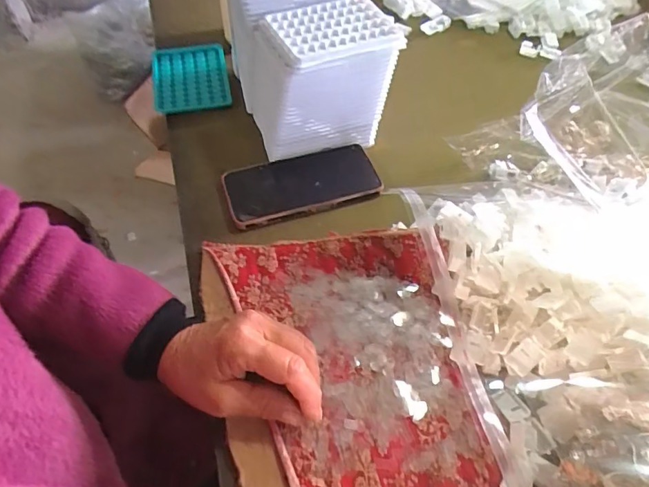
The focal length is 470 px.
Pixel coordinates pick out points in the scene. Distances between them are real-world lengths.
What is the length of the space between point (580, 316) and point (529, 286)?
0.04 m

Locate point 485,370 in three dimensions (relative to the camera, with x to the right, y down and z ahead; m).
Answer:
(0.134, 0.106, 0.392)

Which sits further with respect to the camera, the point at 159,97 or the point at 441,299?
the point at 159,97

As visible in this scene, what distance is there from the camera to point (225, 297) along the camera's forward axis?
1.402ft

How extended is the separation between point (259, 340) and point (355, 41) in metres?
0.31

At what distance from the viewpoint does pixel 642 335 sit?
14.28 inches

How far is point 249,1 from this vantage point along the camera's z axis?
48.3 centimetres

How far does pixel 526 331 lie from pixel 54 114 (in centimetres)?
167.6

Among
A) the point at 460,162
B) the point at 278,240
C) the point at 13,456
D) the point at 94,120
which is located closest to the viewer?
the point at 13,456

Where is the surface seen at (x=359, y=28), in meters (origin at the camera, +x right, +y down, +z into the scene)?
(0.035, -0.216, 0.472)

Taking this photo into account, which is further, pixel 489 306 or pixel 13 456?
pixel 489 306

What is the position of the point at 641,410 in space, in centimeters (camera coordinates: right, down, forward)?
(22.6, 11.9, 33.6)

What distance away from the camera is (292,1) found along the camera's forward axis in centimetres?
47.4

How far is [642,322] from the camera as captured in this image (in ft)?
1.21

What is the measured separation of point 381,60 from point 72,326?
14.46 inches

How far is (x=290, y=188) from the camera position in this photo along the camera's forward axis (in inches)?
20.11

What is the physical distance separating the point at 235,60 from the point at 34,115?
1.29 meters

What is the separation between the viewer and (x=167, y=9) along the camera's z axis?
2.481 feet

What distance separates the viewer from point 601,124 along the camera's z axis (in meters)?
0.52

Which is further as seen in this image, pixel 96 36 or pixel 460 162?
pixel 96 36

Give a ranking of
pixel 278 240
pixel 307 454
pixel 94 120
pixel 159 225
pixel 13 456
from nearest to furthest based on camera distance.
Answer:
1. pixel 13 456
2. pixel 307 454
3. pixel 278 240
4. pixel 159 225
5. pixel 94 120

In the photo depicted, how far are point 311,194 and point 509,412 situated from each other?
0.918 feet

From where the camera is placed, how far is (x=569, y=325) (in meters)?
0.38
